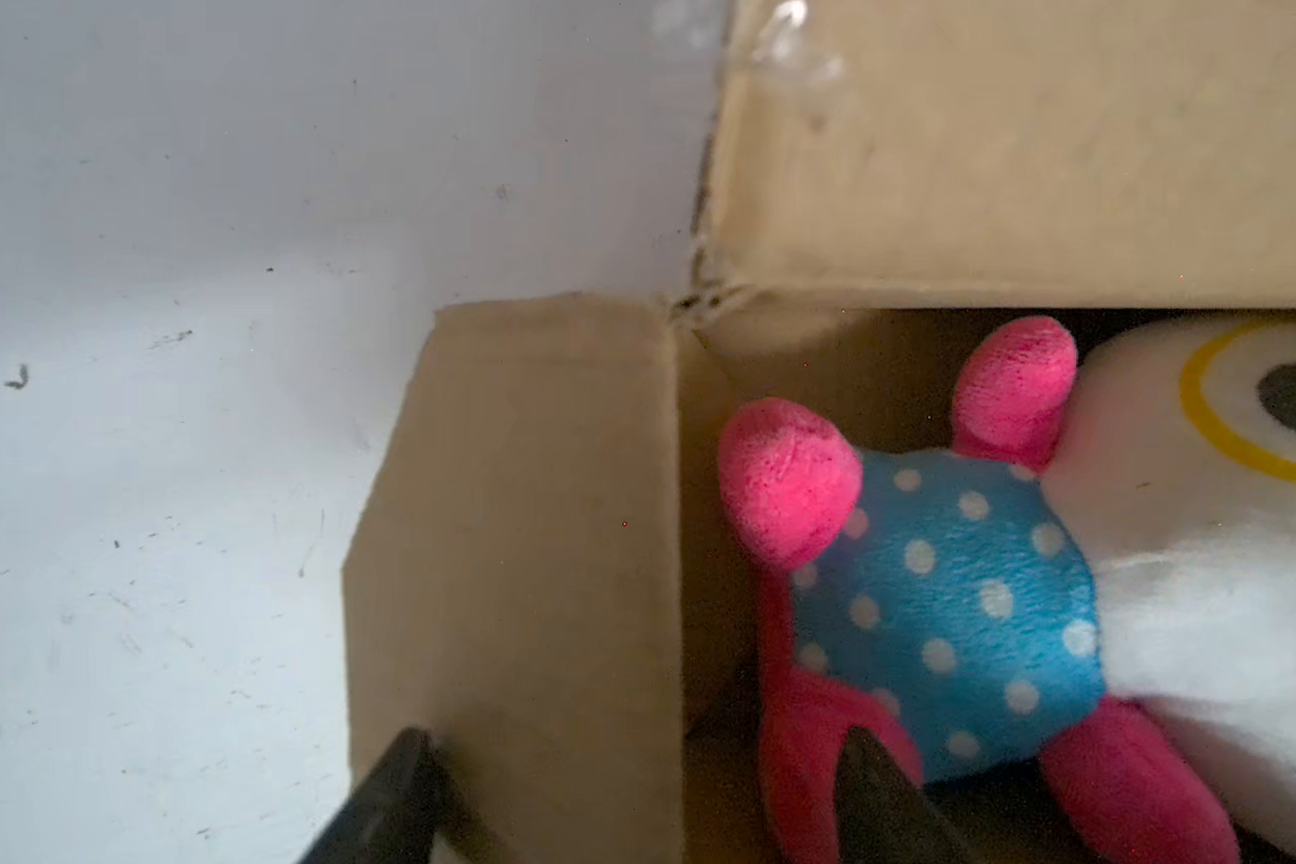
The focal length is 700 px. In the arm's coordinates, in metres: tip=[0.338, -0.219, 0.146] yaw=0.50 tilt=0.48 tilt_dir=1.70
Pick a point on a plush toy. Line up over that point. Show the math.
Plush toy: pixel (1220, 579)
Going straight down, the gripper lands at: (548, 517)
Error right in the picture ~ 0.130 m
Error up in the picture ~ 0.006 m (measured in the arm's xy plane; from this camera angle, the point appears below the landing spot)
Picture right, in the arm's axes = (cos(yaw), sin(yaw)) = (cos(0.50), sin(0.50)) = (0.878, 0.479)
Picture up, in the arm's axes = (-sin(yaw), cos(yaw)) = (-0.479, 0.878)
Move = error right * picture right + error up * picture up = 0.130 * (0.878, 0.479) + 0.006 * (-0.479, 0.878) = (0.111, 0.068) m
Goal = tip + move = (0.338, -0.219) + (0.111, 0.068) = (0.449, -0.151) m
Length of the move = sqrt(0.111**2 + 0.068**2) = 0.130 m
Lined up to begin with (within 0.02 m)? 0.130 >= 0.02, so no
